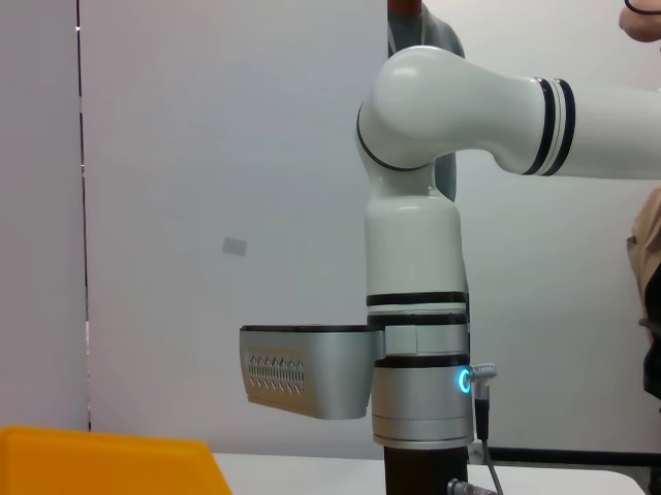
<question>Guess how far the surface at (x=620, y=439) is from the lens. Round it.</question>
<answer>2.5 m</answer>
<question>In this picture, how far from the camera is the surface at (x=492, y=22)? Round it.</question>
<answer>2.4 m</answer>
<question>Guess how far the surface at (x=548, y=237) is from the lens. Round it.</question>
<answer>2.5 m</answer>
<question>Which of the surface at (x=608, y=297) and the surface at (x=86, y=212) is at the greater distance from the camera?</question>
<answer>The surface at (x=608, y=297)</answer>
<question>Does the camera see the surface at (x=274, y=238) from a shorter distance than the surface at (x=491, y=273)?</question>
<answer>Yep</answer>
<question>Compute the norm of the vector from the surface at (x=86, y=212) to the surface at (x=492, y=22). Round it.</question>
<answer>2.0 m</answer>
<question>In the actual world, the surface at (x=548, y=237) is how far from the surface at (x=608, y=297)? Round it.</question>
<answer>0.3 m</answer>
